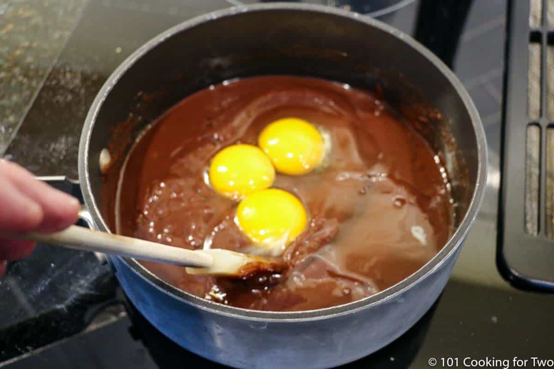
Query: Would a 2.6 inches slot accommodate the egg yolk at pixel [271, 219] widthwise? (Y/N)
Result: Y.
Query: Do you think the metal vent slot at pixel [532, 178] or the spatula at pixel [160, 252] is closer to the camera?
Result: In the comparison between the metal vent slot at pixel [532, 178] and the spatula at pixel [160, 252], the closer to the camera is the spatula.
